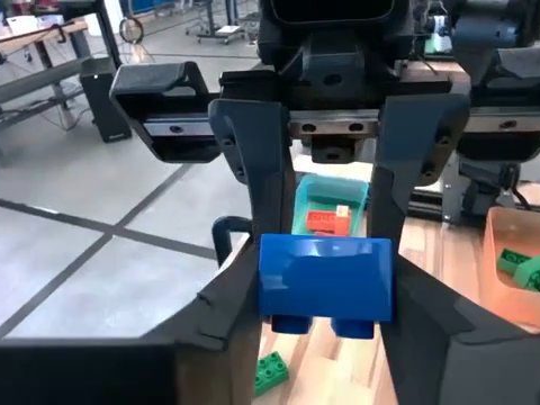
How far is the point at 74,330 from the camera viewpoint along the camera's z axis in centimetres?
168.9

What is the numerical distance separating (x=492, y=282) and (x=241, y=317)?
1.776ft

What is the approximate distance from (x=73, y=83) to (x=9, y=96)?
3.019 feet

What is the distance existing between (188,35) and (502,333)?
6295mm

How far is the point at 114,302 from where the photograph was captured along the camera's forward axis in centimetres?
180.9

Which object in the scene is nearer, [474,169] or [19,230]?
[474,169]

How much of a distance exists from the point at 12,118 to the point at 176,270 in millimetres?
2569

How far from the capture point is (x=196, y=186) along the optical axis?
2.66 metres

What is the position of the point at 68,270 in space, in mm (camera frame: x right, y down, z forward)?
(-1110, 376, 2039)

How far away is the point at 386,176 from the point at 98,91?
11.591 ft

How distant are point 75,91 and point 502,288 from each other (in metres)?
4.29

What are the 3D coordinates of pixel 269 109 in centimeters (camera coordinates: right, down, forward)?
(0.0, -3.8, 15.1)

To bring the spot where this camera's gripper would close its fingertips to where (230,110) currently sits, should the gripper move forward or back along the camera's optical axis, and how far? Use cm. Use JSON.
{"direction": "forward", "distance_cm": 4.5}

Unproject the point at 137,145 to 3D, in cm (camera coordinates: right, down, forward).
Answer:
(-118.9, -51.2, 334.3)

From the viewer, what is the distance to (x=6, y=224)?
2.48m

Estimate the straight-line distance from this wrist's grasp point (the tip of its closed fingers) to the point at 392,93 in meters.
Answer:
0.08

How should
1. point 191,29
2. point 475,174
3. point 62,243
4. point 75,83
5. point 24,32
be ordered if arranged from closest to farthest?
1. point 475,174
2. point 62,243
3. point 24,32
4. point 75,83
5. point 191,29

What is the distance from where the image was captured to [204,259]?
78.66 inches

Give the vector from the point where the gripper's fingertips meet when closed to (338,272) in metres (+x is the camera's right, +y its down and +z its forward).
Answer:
(0.002, -0.003, -0.023)

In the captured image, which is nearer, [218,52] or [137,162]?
[137,162]

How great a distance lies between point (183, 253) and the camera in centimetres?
205.3

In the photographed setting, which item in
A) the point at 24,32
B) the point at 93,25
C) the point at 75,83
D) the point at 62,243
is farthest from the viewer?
the point at 75,83

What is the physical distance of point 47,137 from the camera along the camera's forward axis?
143.17 inches

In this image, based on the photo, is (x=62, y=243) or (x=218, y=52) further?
(x=218, y=52)

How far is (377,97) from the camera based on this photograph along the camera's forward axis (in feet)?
0.50

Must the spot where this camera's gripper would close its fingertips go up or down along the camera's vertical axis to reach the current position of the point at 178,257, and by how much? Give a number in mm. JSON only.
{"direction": "down", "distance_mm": 283}

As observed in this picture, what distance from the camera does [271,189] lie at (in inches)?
6.25
